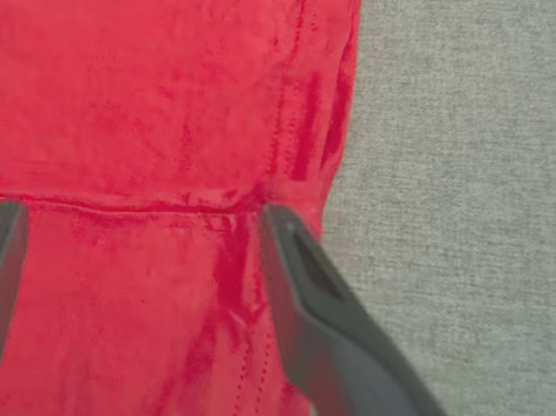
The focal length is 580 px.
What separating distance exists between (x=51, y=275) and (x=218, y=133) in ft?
0.228

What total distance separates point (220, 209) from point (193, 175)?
0.049ft

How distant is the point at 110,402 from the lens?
0.150 metres

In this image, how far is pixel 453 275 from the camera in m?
0.175

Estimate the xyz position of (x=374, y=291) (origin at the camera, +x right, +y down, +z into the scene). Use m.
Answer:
(0.025, 0.023, 0.172)

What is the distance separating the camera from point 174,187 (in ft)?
0.589

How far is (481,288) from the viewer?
0.174 m

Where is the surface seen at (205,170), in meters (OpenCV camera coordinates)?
(-0.022, -0.012, 0.182)

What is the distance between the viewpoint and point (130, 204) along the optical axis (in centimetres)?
17.5

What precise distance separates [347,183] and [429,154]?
1.03 inches

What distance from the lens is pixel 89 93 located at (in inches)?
7.68

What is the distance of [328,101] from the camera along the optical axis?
18.7 centimetres

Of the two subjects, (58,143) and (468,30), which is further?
(468,30)

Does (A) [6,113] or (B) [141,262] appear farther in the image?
(A) [6,113]

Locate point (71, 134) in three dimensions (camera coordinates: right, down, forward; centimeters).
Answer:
(-6.9, -2.4, 18.7)

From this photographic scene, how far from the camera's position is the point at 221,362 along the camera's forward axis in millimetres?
154

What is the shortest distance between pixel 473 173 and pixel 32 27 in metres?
0.163

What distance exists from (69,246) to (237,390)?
6.5cm

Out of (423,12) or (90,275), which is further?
(423,12)

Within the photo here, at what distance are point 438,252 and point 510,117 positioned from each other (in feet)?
0.174

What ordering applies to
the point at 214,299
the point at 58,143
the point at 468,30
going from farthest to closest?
the point at 468,30 → the point at 58,143 → the point at 214,299

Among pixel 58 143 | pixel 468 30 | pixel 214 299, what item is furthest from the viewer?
pixel 468 30

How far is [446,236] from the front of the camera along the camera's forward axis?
18.0 centimetres
